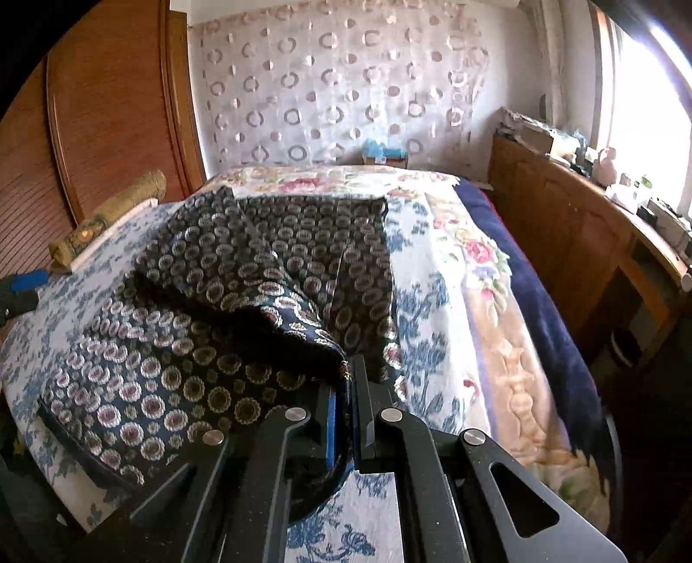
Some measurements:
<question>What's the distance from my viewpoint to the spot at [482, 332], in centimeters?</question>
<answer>Approximately 55.1 cm</answer>
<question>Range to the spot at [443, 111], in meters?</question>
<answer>Approximately 1.554 m</answer>
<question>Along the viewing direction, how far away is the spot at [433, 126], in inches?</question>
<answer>Approximately 65.2 in</answer>
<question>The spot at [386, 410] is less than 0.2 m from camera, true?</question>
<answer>Yes</answer>
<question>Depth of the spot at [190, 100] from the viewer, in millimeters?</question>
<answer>Approximately 1515 mm</answer>
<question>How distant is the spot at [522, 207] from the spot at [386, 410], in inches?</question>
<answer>Approximately 71.8 in</answer>
